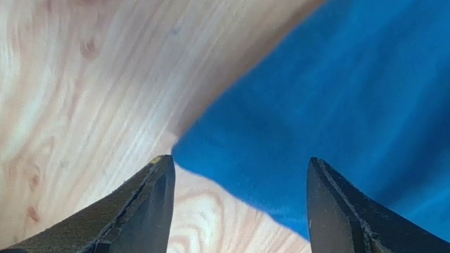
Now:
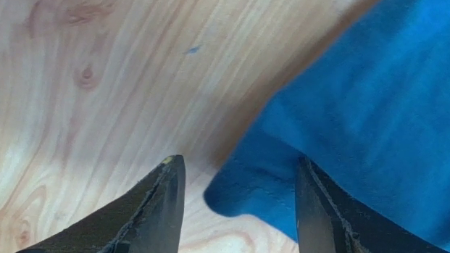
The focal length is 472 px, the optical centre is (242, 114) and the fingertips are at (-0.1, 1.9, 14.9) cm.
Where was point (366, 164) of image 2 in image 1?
[310, 143]
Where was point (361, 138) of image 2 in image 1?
[306, 121]
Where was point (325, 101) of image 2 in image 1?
[276, 89]
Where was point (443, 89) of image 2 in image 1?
[375, 85]
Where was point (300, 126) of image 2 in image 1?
[257, 108]
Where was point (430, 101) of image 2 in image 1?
[363, 94]
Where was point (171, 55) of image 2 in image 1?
[156, 35]
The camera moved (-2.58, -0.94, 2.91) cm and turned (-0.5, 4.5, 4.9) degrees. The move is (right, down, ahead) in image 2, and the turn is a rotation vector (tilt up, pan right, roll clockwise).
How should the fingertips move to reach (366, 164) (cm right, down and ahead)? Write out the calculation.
Match in image 1: (310, 143)
Lens distortion: small
Without the rotation = (310, 143) rotated by (0.5, -4.5, -4.9) degrees = (275, 134)
Parallax in x = 275 - 366 = -91 px
Pixels from centre = 275 - 242 = 33 px
Depth = (focal length × move right - pixels from centre × move ahead) / parallax = (472 × (-2.58) - 33 × 2.91) / (-91) = (-1217.76 - 96.03) / (-91) = -1313.79 / (-91) = 14.4 cm
Right of the camera = (x - centre x) × depth / focal length = (366 - 242) × 14.4 / 472 = 3.8 cm
Down from the camera = (y - centre y) × depth / focal length = (164 - 114) × 14.4 / 472 = 1.5 cm
From the fingertips = (right, down, depth) - fingertips = (3.8, 1.5, 14.4) - (-0.1, 1.9, 14.9) = (3.9, -0.4, -0.5) cm
Between the fingers? maybe
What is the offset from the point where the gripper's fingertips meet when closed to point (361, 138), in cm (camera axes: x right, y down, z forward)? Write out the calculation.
Match in image 1: (306, 121)
Lens distortion: small
Without the rotation = (306, 121) rotated by (0.5, -4.5, -4.9) degrees = (269, 113)
Parallax in x = 269 - 361 = -92 px
Pixels from centre = 269 - 242 = 27 px
Depth = (focal length × move right - pixels from centre × move ahead) / parallax = (472 × (-2.58) - 27 × 2.91) / (-92) = (-1217.76 - 78.57) / (-92) = -1296.33 / (-92) = 14.1 cm
Right of the camera = (x - centre x) × depth / focal length = (361 - 242) × 14.1 / 472 = 3.6 cm
Down from the camera = (y - centre y) × depth / focal length = (138 - 114) × 14.1 / 472 = 0.7 cm
From the fingertips = (right, down, depth) - fingertips = (3.6, 0.7, 14.1) - (-0.1, 1.9, 14.9) = (3.7, -1.2, -0.8) cm
Between the fingers? maybe
